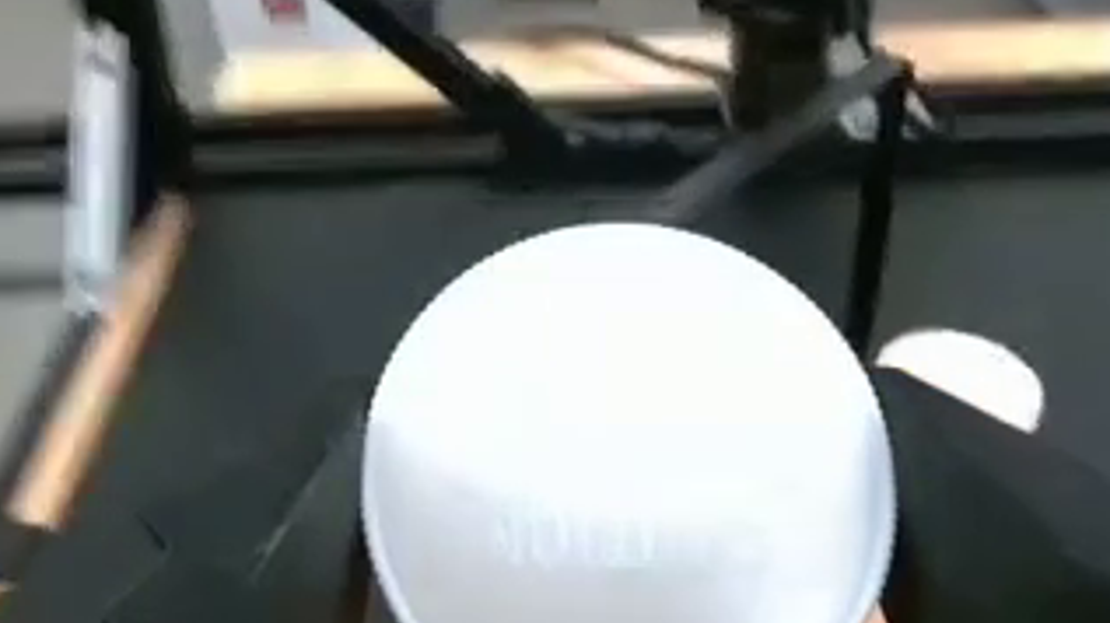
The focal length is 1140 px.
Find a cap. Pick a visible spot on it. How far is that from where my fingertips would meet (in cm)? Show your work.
Where the fingertips would meet: at (611, 411), depth ≈ 10.9 cm
Cap: at (625, 484), depth ≈ 9.2 cm
Forward = object depth − fingertip depth = 9.2 − 10.9 = -1.7 cm
Right of the fingertips ≈ -0.1 cm
Down from the fingertips ≈ 0.3 cm
Total distance = √(forward² + right² + down²) = √((-1.7)² + (-0.1)² + 0.3²) = 1.7 cm
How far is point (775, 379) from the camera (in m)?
0.096
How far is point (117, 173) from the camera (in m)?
0.598
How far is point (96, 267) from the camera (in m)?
0.585
